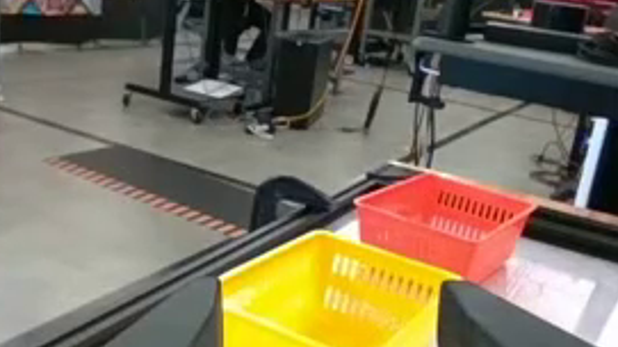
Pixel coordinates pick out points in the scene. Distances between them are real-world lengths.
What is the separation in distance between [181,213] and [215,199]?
24.2cm

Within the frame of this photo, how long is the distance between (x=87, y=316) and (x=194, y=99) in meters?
4.25

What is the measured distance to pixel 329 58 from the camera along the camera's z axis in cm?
474.6

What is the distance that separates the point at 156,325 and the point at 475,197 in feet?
2.14

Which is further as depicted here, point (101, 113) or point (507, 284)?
point (101, 113)

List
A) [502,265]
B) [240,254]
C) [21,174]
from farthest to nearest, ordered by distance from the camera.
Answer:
[21,174] > [502,265] > [240,254]

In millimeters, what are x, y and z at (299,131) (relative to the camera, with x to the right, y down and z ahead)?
(-67, -266, 4692)

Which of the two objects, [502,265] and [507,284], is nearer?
[507,284]

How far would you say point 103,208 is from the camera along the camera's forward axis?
3.01 meters

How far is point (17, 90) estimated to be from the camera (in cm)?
467.6

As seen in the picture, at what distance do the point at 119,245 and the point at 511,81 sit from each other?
74.17 inches

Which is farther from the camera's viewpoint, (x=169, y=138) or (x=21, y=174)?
(x=169, y=138)

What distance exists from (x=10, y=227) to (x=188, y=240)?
66.8 cm

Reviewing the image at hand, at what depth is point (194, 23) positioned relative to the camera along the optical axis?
198.74 inches

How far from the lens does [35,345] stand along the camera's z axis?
0.42 m

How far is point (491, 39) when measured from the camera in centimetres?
124.4

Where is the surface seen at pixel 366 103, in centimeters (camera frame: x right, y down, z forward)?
(40.7, -50.9, 546.9)

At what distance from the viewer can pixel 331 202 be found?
2.378 feet

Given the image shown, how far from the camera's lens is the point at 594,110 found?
3.560 ft

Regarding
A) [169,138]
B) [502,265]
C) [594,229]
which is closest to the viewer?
[502,265]

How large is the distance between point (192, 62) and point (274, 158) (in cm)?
139.4

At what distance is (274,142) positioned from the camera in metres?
4.36

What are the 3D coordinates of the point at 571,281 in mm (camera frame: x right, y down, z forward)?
(231, 96, 668)
